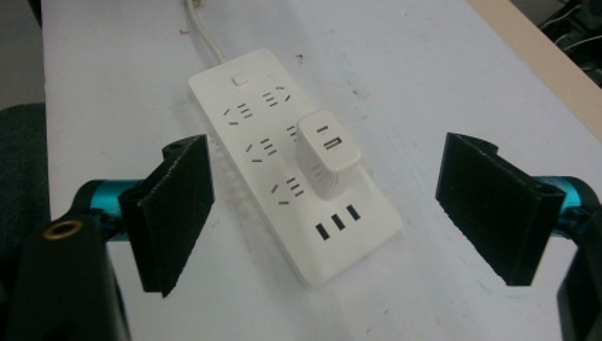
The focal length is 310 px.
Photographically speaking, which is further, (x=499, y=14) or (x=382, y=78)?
(x=499, y=14)

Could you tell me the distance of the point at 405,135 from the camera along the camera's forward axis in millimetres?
301

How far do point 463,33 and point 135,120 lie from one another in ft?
1.26

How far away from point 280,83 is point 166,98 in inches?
4.63

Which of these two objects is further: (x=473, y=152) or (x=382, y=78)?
(x=382, y=78)

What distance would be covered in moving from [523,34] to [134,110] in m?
0.48

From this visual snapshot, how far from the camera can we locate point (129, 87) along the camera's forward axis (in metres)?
0.31

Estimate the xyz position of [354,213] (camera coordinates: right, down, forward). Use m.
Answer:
(0.040, 0.033, 0.231)

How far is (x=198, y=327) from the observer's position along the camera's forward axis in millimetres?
218

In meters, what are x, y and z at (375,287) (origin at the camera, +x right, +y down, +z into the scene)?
(0.057, 0.090, 0.235)

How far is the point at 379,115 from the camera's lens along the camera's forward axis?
0.31 metres

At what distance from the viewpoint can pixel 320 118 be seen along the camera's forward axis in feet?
0.69

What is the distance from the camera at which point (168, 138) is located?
287mm

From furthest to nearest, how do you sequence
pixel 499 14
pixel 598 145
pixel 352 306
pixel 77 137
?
pixel 499 14 > pixel 598 145 > pixel 77 137 > pixel 352 306

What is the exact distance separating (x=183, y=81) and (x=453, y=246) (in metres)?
0.30

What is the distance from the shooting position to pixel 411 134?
11.90 inches

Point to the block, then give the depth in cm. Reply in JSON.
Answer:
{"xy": [327, 154], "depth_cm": 19.8}

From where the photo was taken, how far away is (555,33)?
1.27 metres
